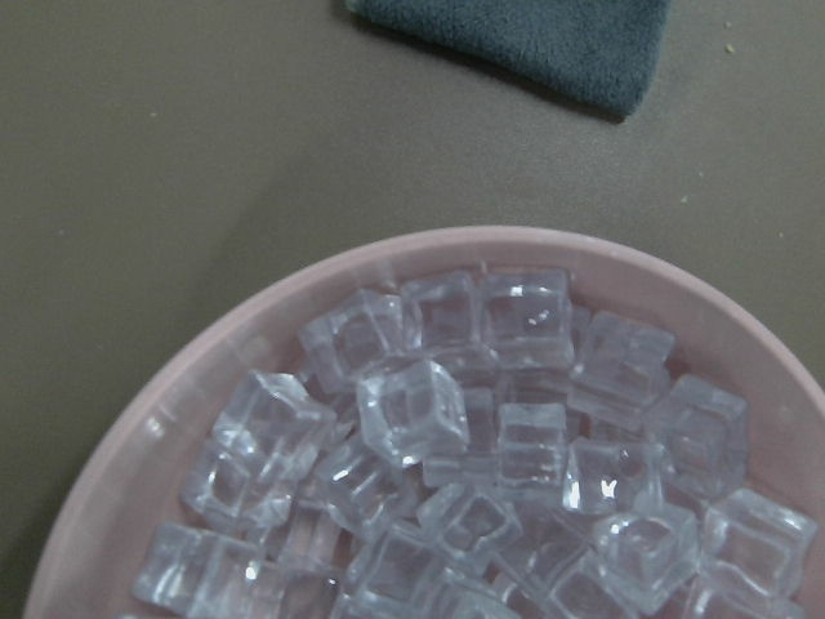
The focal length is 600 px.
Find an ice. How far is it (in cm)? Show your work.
Location: (410, 405)
Edges: (361, 425), (461, 400)
Size in pixels = sqrt((461 - 361)^2 + (425 - 400)^2) = 103 px
Actual size: about 2.9 cm
Depth = focal length * actual size / size in pixels = 600 * 2.9 / 103 = 16.9 cm
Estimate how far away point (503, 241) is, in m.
0.13
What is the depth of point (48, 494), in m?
0.21
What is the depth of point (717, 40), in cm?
25.3
